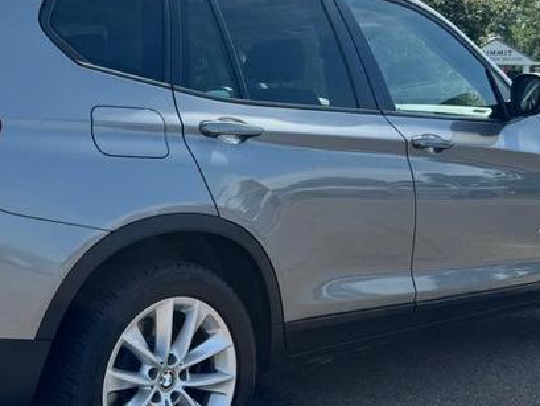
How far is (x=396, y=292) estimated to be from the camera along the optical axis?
3.76 meters

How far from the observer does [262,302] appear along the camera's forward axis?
331 centimetres

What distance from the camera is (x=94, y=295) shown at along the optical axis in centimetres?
279

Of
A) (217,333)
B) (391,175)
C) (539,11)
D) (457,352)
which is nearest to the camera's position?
(217,333)

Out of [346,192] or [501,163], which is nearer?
[346,192]

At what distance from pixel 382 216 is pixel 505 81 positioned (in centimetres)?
134

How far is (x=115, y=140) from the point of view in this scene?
280 cm

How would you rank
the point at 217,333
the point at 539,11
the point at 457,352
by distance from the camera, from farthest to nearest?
1. the point at 539,11
2. the point at 457,352
3. the point at 217,333

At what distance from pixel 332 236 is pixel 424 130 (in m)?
0.76

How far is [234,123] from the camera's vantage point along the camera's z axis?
3.14 meters

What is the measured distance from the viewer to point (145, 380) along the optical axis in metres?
2.91

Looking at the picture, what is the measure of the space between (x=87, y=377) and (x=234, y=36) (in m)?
1.41

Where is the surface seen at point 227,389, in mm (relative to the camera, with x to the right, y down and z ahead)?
(-150, 652, 3135)

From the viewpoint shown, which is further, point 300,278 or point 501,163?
point 501,163

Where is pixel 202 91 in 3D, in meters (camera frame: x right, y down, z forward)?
(-0.24, -0.39, 3.15)

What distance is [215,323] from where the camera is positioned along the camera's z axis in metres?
3.10

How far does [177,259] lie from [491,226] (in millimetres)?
1775

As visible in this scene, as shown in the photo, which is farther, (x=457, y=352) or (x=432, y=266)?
(x=457, y=352)

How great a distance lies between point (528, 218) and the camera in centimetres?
443

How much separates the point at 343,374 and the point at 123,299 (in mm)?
1975

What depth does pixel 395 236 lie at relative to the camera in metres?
3.71

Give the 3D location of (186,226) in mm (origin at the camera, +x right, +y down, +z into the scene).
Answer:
(-275, 78, 2931)

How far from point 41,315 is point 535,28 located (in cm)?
7158
